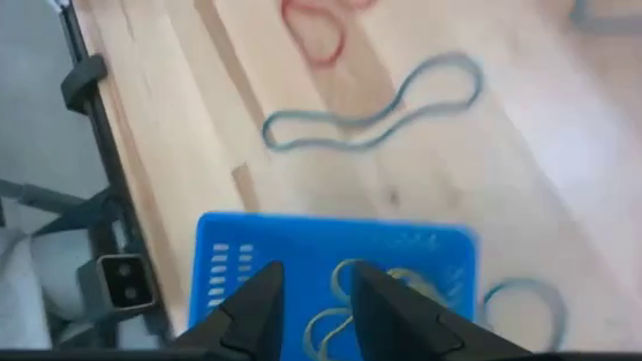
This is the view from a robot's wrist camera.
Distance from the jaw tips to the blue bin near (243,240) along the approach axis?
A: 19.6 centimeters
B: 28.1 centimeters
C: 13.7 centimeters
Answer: C: 13.7 centimeters
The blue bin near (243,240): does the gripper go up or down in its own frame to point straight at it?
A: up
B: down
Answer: B: down
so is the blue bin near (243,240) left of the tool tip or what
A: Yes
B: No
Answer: A: Yes
